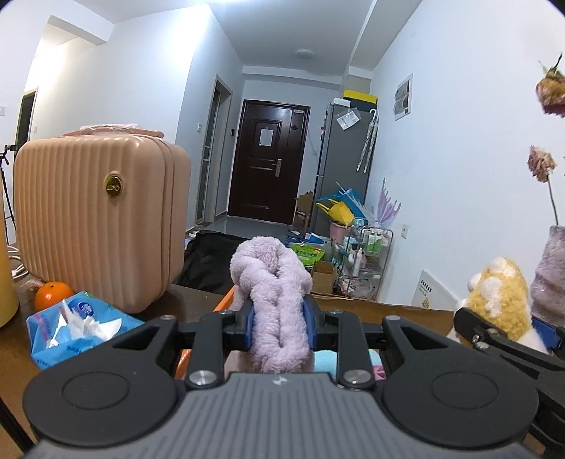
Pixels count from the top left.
Of the two, point column 327, row 121 and point column 191, row 228, which one is farther back?

Point column 191, row 228.

Is point column 253, row 229 nearer to the camera than point column 121, row 260, or the other way round?

Point column 121, row 260.

Is point column 289, row 357 further away from the camera than point column 307, row 282? Answer yes or no.

No.

